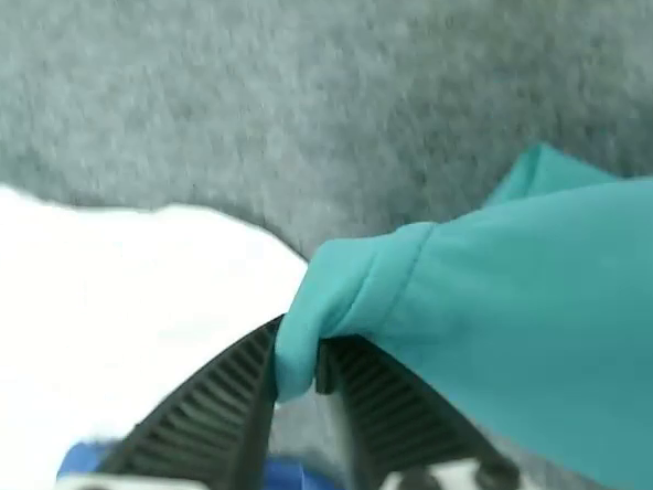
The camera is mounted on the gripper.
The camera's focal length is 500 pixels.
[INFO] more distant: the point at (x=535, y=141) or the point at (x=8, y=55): the point at (x=8, y=55)
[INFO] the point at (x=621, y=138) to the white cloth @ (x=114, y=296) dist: 22.5 cm
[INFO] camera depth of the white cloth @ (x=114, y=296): 22.2 cm
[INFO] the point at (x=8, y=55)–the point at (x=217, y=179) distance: 12.4 cm
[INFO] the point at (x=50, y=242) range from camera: 22.6 cm
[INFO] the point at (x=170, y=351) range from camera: 22.0 cm
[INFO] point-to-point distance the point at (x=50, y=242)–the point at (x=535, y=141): 21.6 cm
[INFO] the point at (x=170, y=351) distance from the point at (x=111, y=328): 2.8 cm
